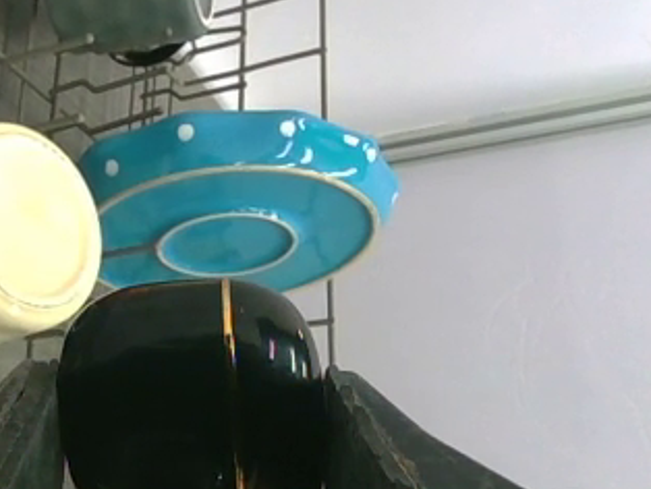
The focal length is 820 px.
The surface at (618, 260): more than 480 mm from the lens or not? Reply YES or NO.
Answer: YES
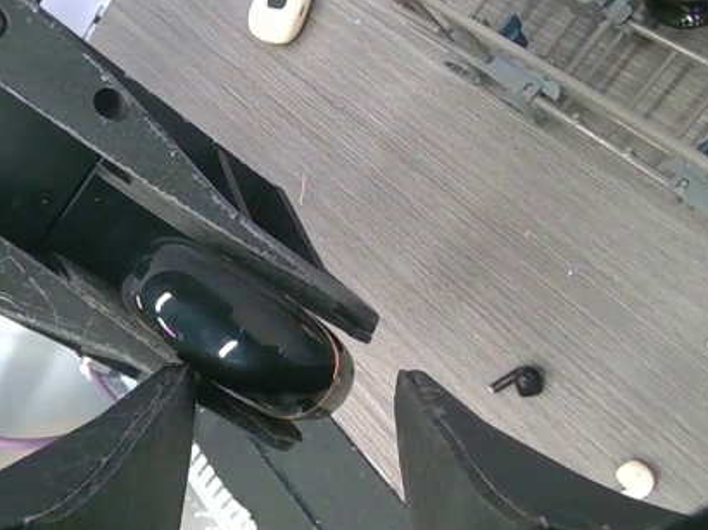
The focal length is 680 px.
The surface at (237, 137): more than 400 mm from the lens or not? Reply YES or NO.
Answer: YES
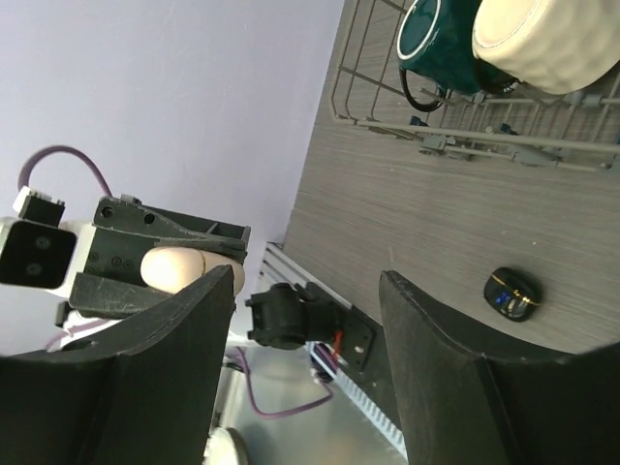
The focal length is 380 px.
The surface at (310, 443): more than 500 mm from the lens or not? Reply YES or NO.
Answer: YES
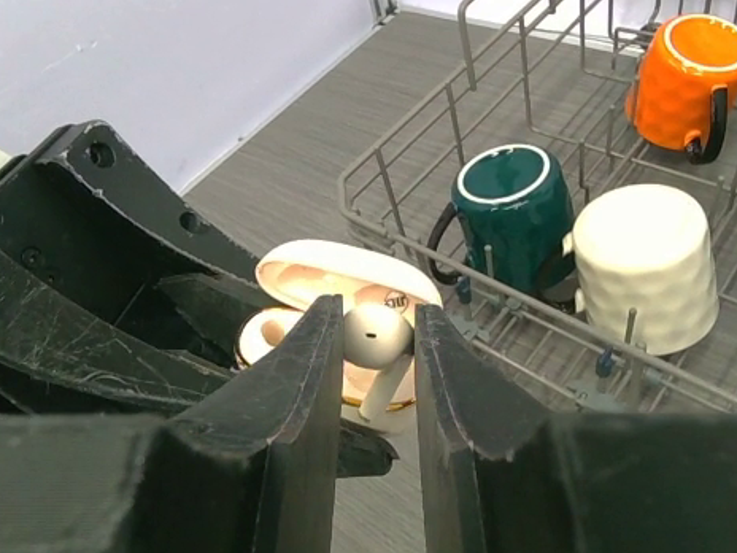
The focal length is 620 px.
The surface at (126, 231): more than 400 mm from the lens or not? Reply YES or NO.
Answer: NO
